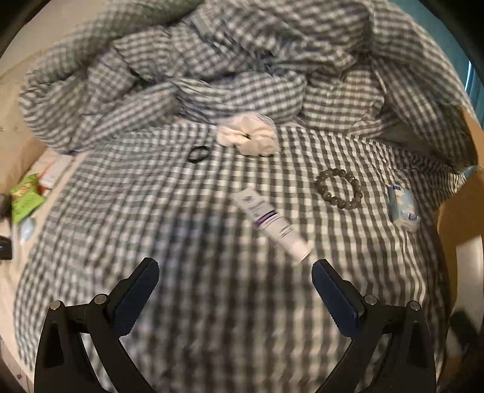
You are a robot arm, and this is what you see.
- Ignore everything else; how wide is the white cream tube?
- Around 30 millimetres across.
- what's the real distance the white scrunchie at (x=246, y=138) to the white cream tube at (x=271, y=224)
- Close to 141 millimetres.
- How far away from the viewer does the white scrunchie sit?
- It's about 266 millimetres away.
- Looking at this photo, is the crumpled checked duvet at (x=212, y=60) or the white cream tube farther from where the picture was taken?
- The crumpled checked duvet is further away.
